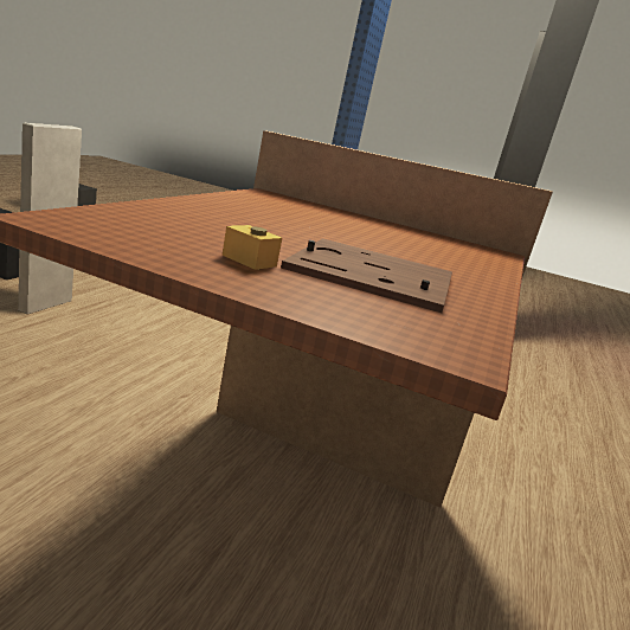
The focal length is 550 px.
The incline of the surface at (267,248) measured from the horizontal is 90 deg.
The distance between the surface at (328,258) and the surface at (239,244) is 15 centimetres.
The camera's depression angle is 19 deg.
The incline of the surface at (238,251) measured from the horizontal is 90 deg.
